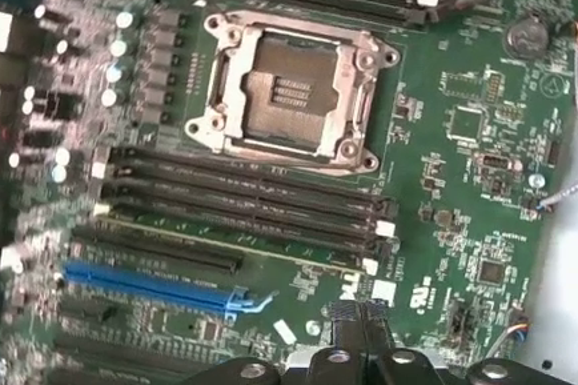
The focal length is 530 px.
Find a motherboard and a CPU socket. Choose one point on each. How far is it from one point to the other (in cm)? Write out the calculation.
Motherboard: pixel (259, 132), depth ≈ 27.5 cm
CPU socket: pixel (292, 89), depth ≈ 27.4 cm
Gap in the image plane ≈ 2.8 cm
Depth gap = 27.5 − 27.4 = 0.1 cm
Straight-line distance = √(gap in the image plane² + depth gap²) = √(2.8² + 0.1²) = 2.8 cm
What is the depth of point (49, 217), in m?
0.285
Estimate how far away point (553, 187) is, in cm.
27.6
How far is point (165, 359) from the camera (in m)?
0.282
